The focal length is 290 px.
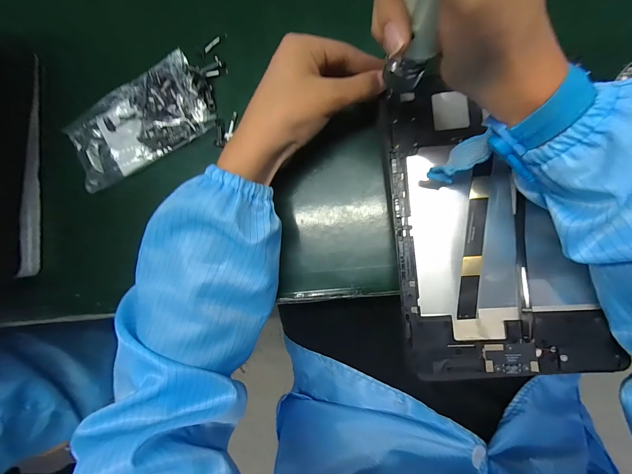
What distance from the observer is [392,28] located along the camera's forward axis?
152 millimetres

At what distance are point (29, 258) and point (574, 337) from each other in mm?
501

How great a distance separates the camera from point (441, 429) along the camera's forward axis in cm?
30.5

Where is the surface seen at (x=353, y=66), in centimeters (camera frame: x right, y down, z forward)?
(3.0, -13.9, 23.7)

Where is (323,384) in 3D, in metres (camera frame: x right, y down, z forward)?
(0.011, 0.209, 0.411)

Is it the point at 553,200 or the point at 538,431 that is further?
the point at 538,431

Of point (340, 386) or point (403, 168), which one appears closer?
point (403, 168)

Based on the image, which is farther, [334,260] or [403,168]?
[334,260]

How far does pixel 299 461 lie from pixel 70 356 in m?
0.59

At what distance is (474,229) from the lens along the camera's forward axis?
0.23 m

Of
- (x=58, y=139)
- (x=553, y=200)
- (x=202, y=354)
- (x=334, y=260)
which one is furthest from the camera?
(x=58, y=139)

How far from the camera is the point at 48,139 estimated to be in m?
0.34

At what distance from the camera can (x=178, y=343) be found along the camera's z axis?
22.4cm

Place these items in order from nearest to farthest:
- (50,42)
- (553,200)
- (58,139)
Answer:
(553,200), (58,139), (50,42)

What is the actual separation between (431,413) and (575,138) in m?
0.29

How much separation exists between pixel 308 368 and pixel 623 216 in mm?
391

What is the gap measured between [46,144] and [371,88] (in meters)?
0.37

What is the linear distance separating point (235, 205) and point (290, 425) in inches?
13.88

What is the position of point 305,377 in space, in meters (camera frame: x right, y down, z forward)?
(-0.016, 0.216, 0.447)

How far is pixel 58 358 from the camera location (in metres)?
0.63

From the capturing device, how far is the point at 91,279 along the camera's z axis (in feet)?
1.38

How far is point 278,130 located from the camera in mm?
213

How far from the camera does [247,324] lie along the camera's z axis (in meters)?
0.25
